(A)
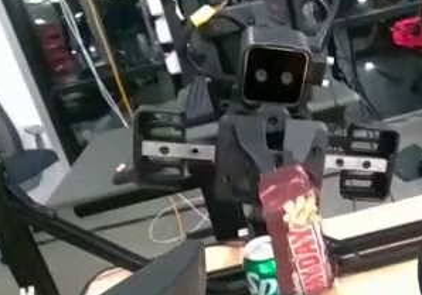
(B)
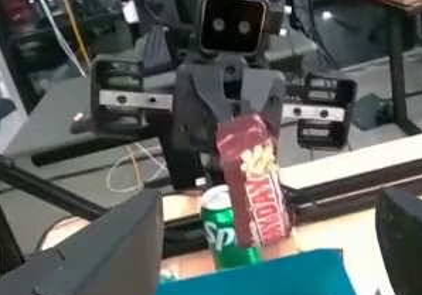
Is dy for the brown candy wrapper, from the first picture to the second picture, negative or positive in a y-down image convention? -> negative
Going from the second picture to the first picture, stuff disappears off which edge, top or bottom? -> bottom
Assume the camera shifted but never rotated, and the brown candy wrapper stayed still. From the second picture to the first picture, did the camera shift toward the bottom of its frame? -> no
